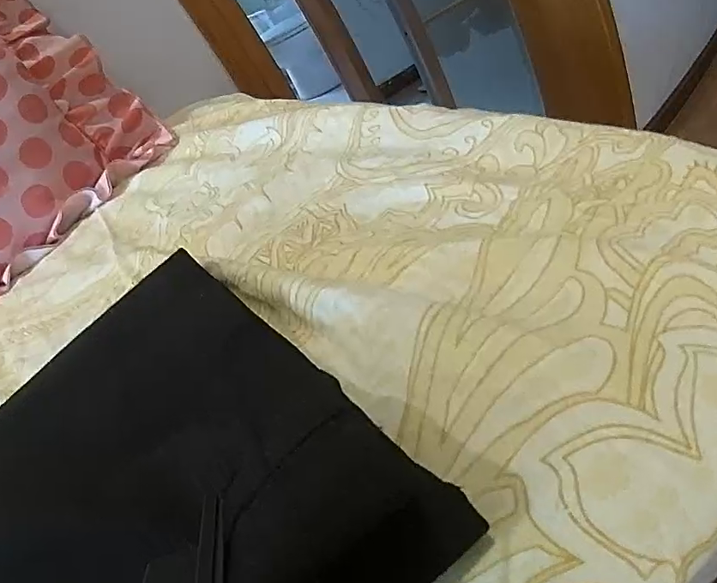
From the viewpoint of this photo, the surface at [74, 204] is 14.9 inches away.
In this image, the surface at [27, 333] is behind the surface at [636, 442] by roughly 6.5 inches.
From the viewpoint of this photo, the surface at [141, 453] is 5.6 inches away.
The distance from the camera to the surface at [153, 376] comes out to 6.6 inches.
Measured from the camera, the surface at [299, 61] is 104.4 inches away.
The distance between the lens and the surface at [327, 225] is 8.5 inches.
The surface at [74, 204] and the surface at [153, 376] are 11.1 inches apart.
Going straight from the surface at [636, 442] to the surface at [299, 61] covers 112.9 inches.
